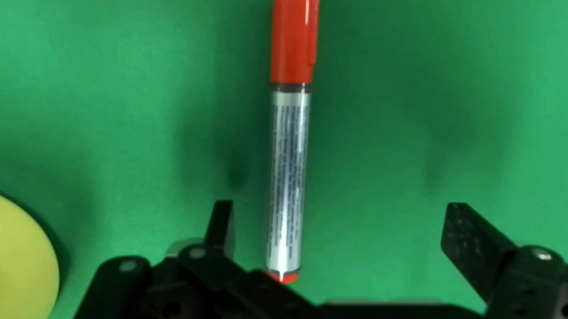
### Which is at a greater distance from the camera, the surface at (559, 198) or the surface at (312, 159)?
A. the surface at (559, 198) B. the surface at (312, 159)
A

### What distance separates the surface at (423, 98) from the camera?
A. 77.6 centimetres B. 19.2 centimetres C. 38.6 centimetres D. 9.6 centimetres
B

### What distance is the surface at (160, 80) from the camera at?
A. 33.8 centimetres B. 16.8 centimetres
B

### Of the surface at (90, 312) and the marker near (290, 152), which sits deeper in the scene?
A. the surface at (90, 312) B. the marker near (290, 152)
B

### Quick one: depth of the surface at (155, 27)?
A. 16.2 centimetres B. 26.5 centimetres C. 10.0 centimetres
A

### Find the distance between the surface at (517, 300) and the camera.
A. 9.0 centimetres B. 18.9 centimetres C. 6.2 centimetres D. 13.0 centimetres
A

### What is the Euclidean distance between the surface at (155, 27) and the marker near (290, 152)?
A. 3.9 centimetres B. 7.8 centimetres
B

